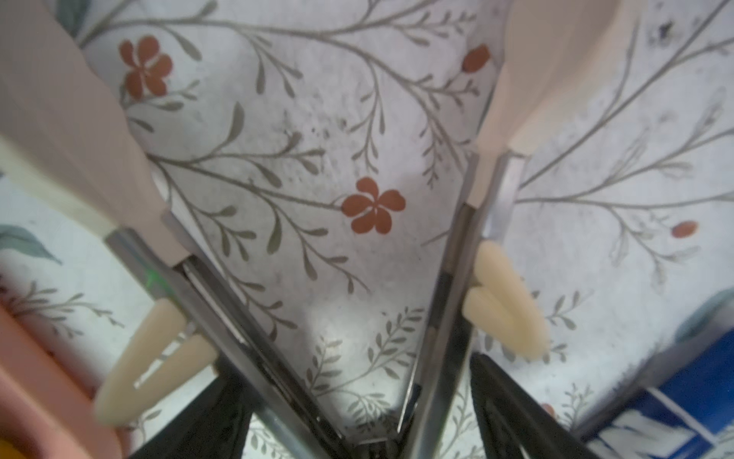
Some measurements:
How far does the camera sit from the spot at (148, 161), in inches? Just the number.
3.1
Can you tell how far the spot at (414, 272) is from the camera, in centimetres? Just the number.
8.8
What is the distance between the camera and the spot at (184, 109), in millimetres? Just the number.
76
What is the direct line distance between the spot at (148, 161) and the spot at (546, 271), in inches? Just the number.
5.3
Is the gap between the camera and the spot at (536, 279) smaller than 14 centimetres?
yes
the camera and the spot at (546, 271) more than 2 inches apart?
yes
